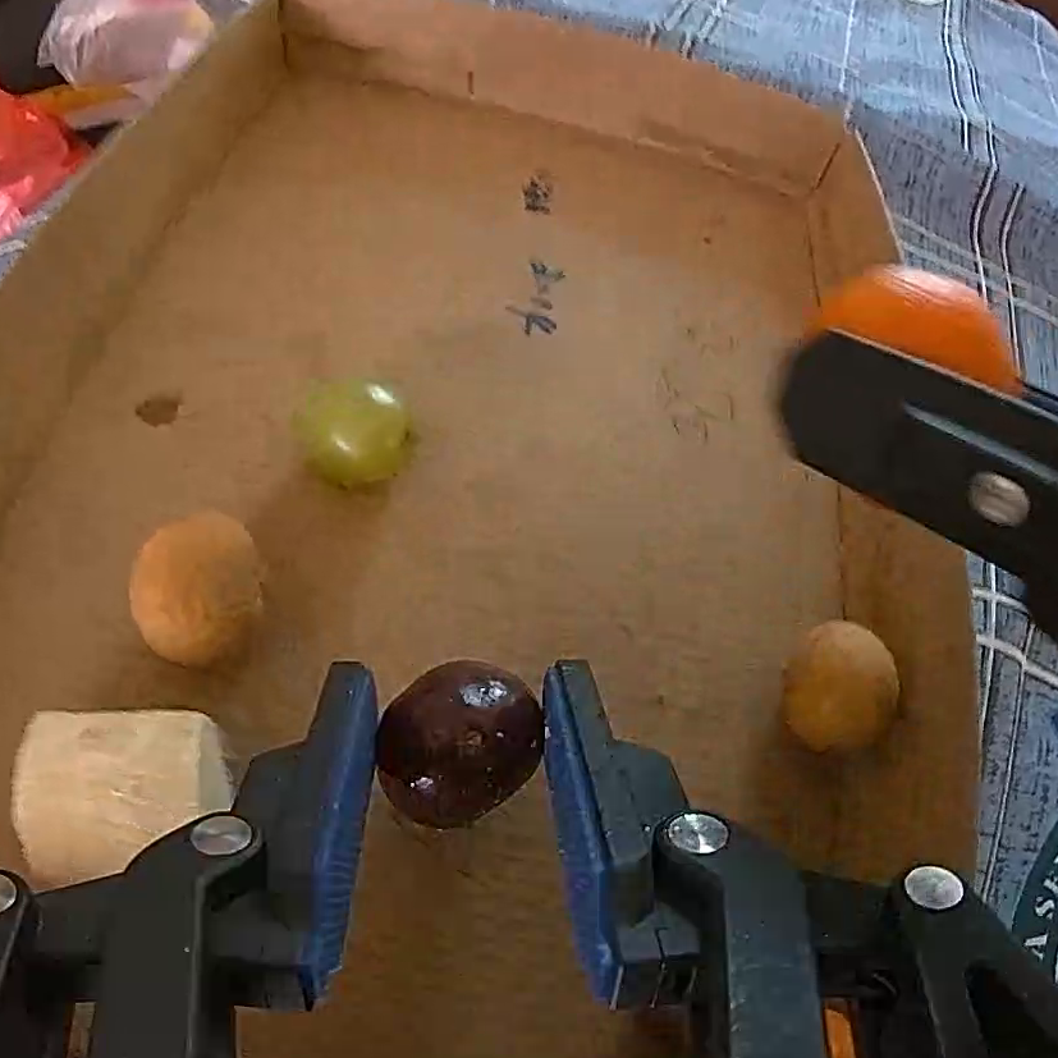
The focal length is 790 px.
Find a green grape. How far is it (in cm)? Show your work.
Location: (349, 424)
Edges: (297, 434), (410, 434)
Size in pixels = 410 - 297 = 113 px
Real size ~ 2.3 cm
Distance from the camera = focal length * real size / size in pixels = 790 * 2.3 / 113 = 16.1 cm
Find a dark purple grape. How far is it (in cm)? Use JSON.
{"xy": [463, 736], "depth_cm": 11.7}
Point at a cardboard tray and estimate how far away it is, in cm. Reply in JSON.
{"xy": [576, 239], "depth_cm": 22.2}
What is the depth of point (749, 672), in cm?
15.9
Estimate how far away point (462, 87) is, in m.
0.252
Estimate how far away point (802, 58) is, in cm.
32.4
